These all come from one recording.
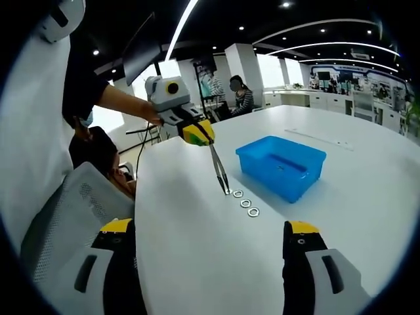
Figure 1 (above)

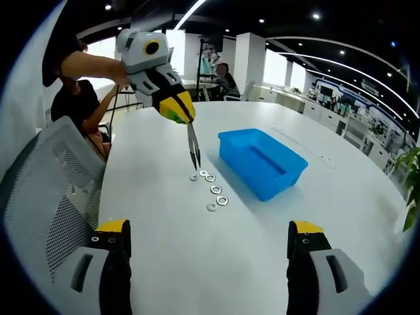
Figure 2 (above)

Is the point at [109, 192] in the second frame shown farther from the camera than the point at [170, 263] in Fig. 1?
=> yes
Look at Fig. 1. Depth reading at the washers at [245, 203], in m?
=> 0.23
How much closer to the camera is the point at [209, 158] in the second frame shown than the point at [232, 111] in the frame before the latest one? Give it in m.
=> 2.03
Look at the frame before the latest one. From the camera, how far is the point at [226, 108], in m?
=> 2.46
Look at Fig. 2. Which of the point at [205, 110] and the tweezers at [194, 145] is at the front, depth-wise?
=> tweezers at [194, 145]
